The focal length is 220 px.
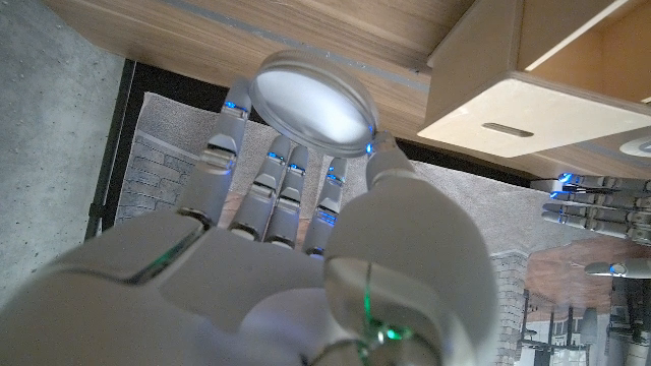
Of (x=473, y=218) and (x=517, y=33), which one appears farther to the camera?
(x=473, y=218)

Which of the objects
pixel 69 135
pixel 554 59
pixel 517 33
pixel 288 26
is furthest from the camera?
pixel 69 135

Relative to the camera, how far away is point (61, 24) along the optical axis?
428mm

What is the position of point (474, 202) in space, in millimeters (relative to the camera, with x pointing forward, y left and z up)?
(635, -431, -38)

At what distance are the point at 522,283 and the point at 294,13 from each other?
85.4 cm

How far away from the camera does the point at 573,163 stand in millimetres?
577

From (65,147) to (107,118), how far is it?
0.410 ft

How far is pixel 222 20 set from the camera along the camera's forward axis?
34.2 cm

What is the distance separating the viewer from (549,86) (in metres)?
0.18

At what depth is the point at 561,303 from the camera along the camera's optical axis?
699 millimetres

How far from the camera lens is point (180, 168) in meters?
0.50

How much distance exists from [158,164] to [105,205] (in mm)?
154

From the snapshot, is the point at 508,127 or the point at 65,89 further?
the point at 65,89

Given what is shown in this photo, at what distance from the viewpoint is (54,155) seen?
1.548 feet

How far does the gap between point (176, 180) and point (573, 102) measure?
62.1cm

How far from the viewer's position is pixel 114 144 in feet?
1.67

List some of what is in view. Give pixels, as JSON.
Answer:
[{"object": "lid", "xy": [312, 104]}]

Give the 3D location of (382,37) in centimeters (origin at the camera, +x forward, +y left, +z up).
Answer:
(31.1, -8.5, 19.3)
